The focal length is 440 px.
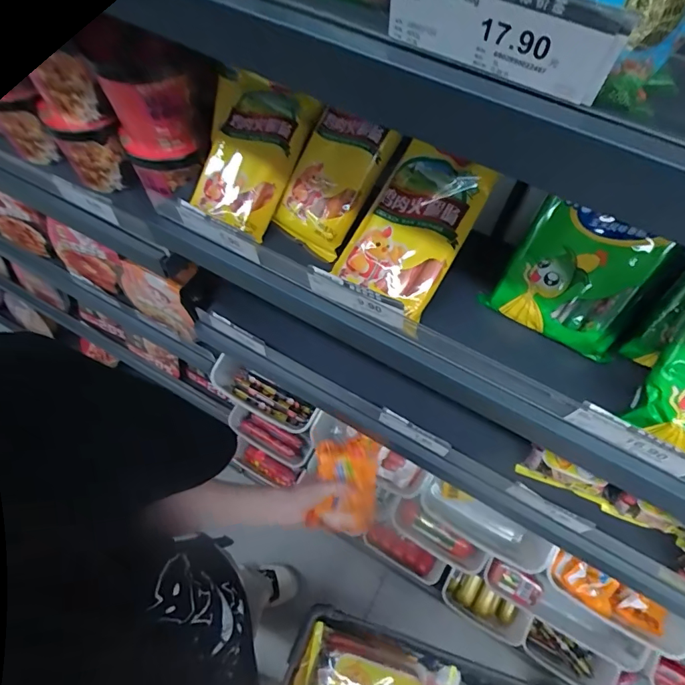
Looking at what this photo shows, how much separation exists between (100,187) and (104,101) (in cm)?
13.5

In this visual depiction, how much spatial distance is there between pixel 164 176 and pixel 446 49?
1.319 ft

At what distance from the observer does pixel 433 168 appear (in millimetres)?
413

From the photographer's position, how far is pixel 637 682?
40.33 inches

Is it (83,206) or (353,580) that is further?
(353,580)

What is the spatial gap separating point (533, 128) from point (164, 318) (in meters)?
0.701

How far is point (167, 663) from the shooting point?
38.0 cm

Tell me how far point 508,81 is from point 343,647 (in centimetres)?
69.6

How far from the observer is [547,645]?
41.67 inches

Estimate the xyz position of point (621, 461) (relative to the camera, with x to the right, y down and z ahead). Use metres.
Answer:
(0.247, 0.106, 0.392)

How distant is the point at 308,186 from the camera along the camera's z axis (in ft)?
1.506

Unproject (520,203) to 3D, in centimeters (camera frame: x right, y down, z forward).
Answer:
(18.7, -14.7, 46.5)

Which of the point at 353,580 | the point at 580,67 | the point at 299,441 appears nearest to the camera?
the point at 580,67

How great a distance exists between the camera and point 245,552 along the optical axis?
1.193 metres

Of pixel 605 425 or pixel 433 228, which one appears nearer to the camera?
pixel 605 425

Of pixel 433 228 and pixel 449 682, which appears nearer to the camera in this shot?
pixel 433 228

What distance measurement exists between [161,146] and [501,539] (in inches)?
29.36

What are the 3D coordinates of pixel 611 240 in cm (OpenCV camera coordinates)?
(23.2, -8.8, 38.2)

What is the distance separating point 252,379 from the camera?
0.803 meters

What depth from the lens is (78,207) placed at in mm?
578

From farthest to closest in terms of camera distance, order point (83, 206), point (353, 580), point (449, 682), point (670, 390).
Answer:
point (353, 580) > point (449, 682) > point (83, 206) > point (670, 390)

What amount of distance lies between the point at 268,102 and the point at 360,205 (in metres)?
0.133

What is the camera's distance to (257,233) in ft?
1.541
